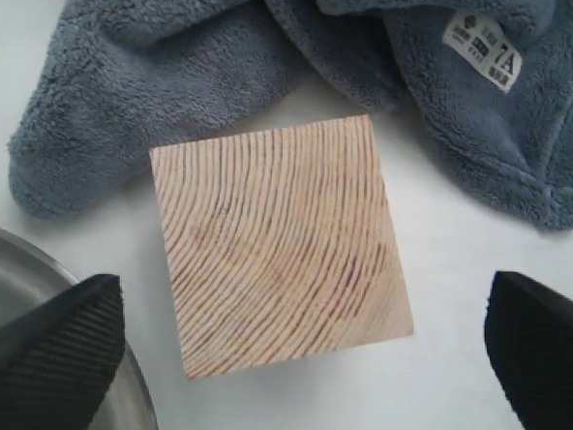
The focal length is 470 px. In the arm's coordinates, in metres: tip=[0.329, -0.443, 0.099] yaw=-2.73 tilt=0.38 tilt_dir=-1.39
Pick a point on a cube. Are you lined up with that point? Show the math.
Cube: at (280, 244)
Going straight down, the gripper lands at: (296, 295)
Gap right in the picture ≈ -0.004 m
Gap up in the picture ≈ 0.017 m
Picture right, in the arm's axes = (cos(yaw), sin(yaw)) = (cos(-2.73), sin(-2.73)) = (-0.916, -0.400)
Picture up, in the arm's axes = (-sin(yaw), cos(yaw)) = (0.400, -0.916)
Move = gap right × picture right + gap up × picture up = -0.004 × (-0.916, -0.400) + 0.017 × (0.400, -0.916) = (0.010, -0.014) m
Target = tip + move = (0.329, -0.443) + (0.010, -0.014) = (0.339, -0.457) m
Distance to move = √(0.010² + (-0.014)²) = 0.017 m
Lined up (within 0.02 m)? 0.017 < 0.02, so yes
